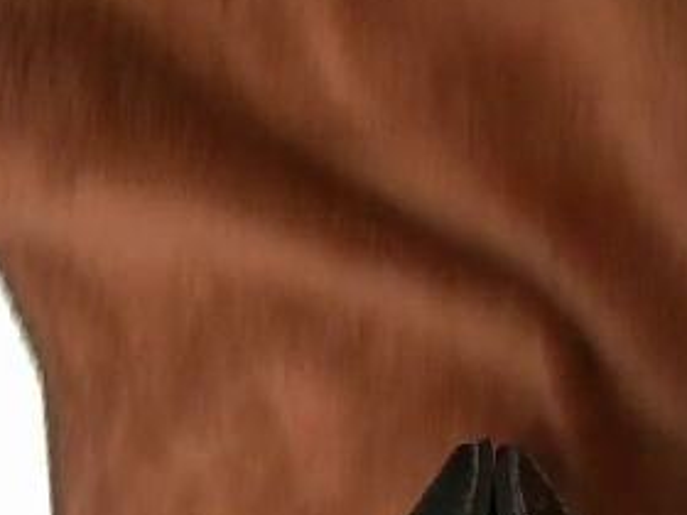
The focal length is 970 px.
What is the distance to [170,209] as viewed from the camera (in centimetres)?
16.5

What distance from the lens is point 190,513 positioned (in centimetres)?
19.5

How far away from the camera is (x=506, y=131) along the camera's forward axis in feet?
0.455

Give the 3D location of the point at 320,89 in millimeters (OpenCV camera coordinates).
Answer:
(-3, -25, 150)

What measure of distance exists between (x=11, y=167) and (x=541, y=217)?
0.299 ft

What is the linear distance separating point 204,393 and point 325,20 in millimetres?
73

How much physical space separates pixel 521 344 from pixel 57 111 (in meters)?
0.085

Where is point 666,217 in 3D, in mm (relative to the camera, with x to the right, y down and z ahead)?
(44, -6, 129)

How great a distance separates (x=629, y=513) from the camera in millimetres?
145

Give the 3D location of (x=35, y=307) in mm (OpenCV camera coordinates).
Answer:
(-58, 10, 194)

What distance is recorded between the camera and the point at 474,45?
13.8 centimetres

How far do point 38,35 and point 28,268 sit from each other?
0.044 m

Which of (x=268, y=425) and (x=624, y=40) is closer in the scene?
(x=624, y=40)

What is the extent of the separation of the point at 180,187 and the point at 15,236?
3.9 centimetres

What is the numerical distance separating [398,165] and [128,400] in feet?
0.260

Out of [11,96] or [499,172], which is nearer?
[499,172]

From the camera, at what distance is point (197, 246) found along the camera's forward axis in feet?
0.548

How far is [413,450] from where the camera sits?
163 mm

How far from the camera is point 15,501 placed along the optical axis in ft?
0.816

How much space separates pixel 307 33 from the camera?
0.149m
